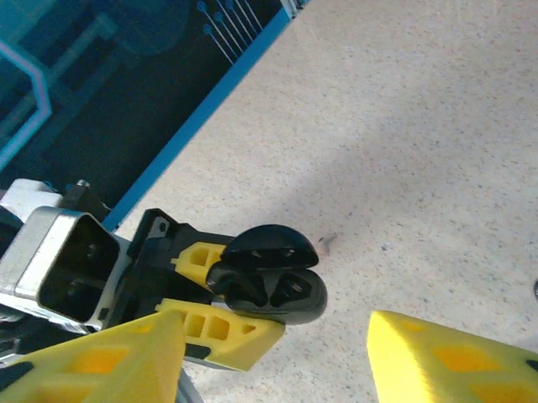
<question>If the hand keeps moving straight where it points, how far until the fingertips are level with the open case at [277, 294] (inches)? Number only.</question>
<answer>2.0</answer>
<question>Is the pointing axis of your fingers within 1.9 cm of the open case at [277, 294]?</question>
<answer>No.</answer>
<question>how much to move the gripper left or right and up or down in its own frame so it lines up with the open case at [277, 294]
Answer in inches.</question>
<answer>0.1 right, then 1.3 down</answer>
